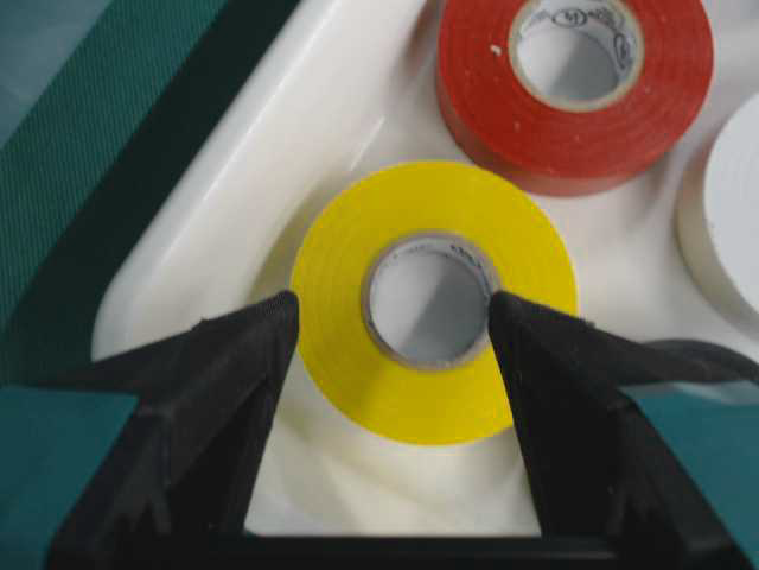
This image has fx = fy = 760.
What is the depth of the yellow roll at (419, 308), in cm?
19.7
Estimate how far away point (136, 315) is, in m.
0.170
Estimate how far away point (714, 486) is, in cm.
7.2
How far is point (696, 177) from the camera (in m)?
0.206
